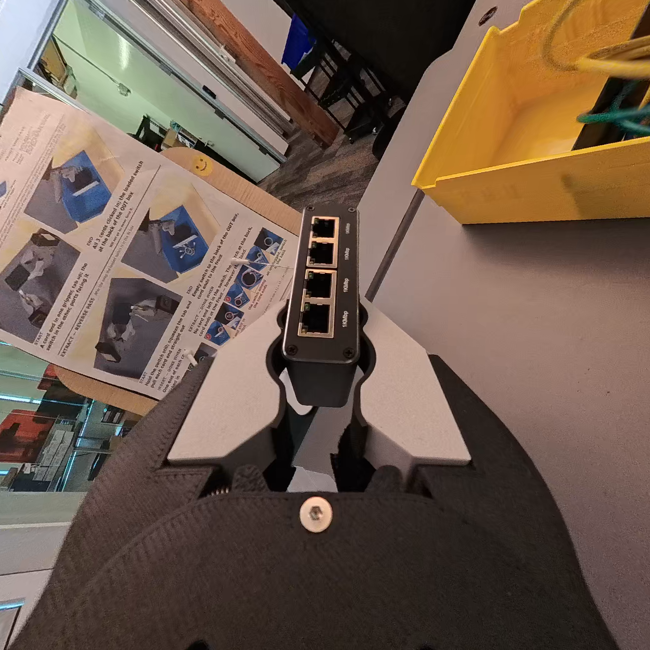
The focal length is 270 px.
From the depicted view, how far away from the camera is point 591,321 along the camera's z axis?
0.240 m

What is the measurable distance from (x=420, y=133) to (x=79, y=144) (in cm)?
53.9

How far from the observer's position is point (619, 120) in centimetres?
20.9

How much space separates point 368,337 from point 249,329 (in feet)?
0.153

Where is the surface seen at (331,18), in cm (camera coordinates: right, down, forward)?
(1.6, -72.1, 64.1)

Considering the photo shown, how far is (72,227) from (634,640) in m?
0.599

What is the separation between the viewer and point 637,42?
215 mm

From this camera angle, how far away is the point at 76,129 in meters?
0.319

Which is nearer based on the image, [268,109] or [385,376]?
[385,376]

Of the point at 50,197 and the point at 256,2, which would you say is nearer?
the point at 50,197

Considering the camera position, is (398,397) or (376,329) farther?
(376,329)

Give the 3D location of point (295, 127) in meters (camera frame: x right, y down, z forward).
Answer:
(-0.451, -3.011, 4.156)

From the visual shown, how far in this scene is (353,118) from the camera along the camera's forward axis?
7.669ft

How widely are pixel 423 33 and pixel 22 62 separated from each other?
12.308 ft

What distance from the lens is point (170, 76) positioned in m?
3.111

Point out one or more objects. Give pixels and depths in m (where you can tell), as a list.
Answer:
- bin [520, 197]: 0.271 m
- yellow cord [607, 66]
- black switch [322, 281]: 0.115 m
- brown board [102, 391]: 0.348 m
- grey table [527, 351]: 0.266 m

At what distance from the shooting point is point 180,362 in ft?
1.190

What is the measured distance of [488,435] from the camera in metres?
0.068
